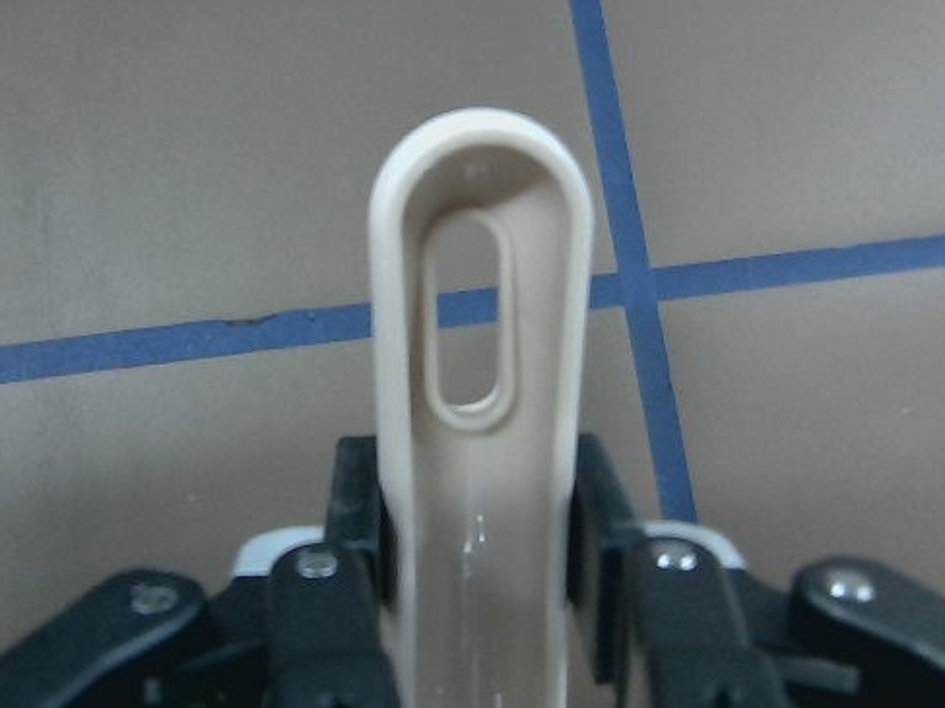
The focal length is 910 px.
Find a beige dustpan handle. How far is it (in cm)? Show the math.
Pixel: (476, 476)
Edge pixels: (377, 418), (575, 418)
Apparent size = 575 - 377 = 198 px
Actual size ≈ 3.2 cm
Depth = focal length · actual size / apparent size = 910 · 3.2 / 198 = 14.7 cm
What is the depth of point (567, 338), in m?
0.143
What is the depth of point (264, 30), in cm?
26.3
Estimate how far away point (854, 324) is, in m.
0.264
